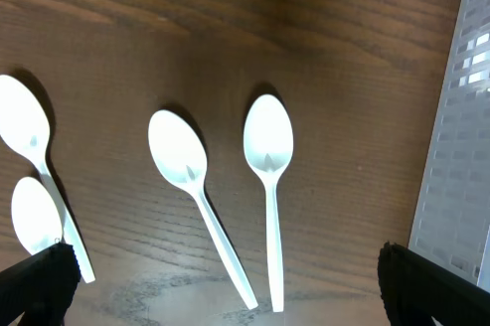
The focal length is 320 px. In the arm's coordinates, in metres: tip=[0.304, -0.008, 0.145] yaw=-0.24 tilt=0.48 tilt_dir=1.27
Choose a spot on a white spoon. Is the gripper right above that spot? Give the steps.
White spoon: at (35, 212)
Where the gripper would land: (217, 195)
Error right in the picture ≈ -0.136 m
Error up in the picture ≈ -0.013 m
Picture right, in the arm's axes = (cos(yaw), sin(yaw)) = (cos(-0.24), sin(-0.24)) = (0.971, -0.238)
Picture up, in the arm's axes = (-sin(yaw), cos(yaw)) = (0.238, 0.971)
Move = error right · picture right + error up · picture up = -0.136 · (0.971, -0.238) + (-0.013) · (0.238, 0.971) = (-0.135, 0.020) m
Goal = tip + move = (0.304, -0.008) + (-0.135, 0.020) = (0.169, 0.012) m
Length of the move = √((-0.135)² + 0.020²) = 0.136 m
Lined up (within 0.02 m)? 0.136 ≥ 0.02, so no
